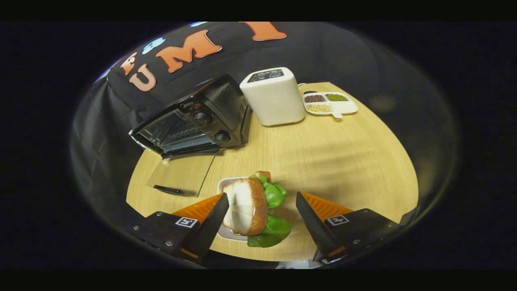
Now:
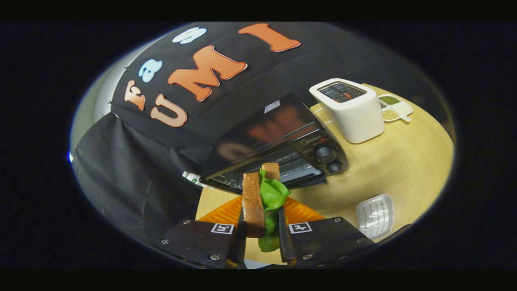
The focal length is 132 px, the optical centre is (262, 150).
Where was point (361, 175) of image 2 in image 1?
[254, 154]
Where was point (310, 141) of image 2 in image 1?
[186, 105]
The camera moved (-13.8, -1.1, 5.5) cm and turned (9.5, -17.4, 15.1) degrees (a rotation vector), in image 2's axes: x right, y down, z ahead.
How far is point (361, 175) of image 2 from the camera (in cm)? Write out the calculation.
In image 1: (254, 154)
Lens distortion: too large to triangulate
Depth ≈ 22.0 cm
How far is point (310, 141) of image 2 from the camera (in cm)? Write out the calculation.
In image 1: (186, 105)
Lens distortion: too large to triangulate
Depth ≈ 16.7 cm
